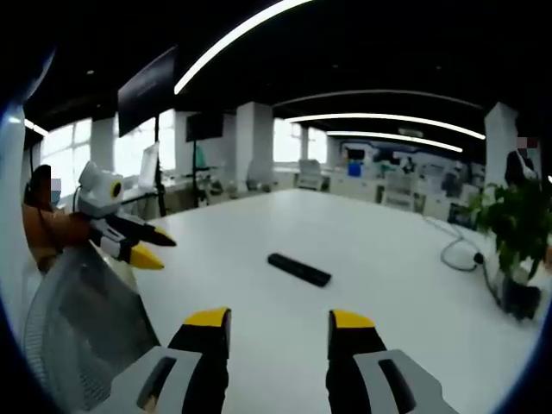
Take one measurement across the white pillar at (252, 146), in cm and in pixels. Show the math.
True size: about 87.9 cm
Edge pixels: (235, 146), (272, 146)
Size in the image = 272 - 235 = 37 px
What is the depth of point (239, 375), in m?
0.158
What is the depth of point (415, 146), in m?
3.269
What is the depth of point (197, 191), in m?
2.194
